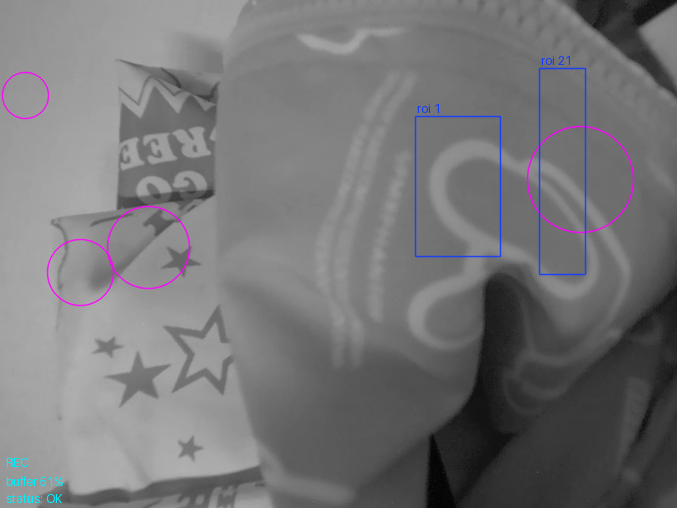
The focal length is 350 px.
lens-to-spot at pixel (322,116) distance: 6.5 centimeters
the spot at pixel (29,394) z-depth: 15.8 centimeters
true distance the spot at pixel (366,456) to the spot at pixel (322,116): 6.0 centimeters
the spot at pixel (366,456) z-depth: 6.7 centimeters
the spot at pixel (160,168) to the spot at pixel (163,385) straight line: 6.9 centimeters
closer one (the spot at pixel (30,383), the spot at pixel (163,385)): The spot at pixel (163,385)
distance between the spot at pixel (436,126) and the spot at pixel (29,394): 17.9 centimeters
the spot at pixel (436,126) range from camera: 5.9 centimeters
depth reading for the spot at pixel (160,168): 13.6 centimeters
